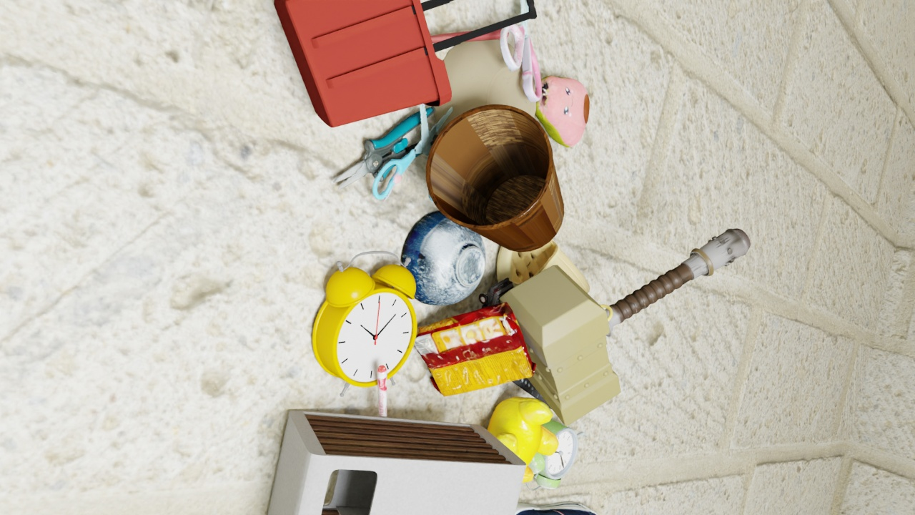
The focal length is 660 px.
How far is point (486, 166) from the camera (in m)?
0.669
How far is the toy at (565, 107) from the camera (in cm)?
85.5
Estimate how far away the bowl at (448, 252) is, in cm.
76.5
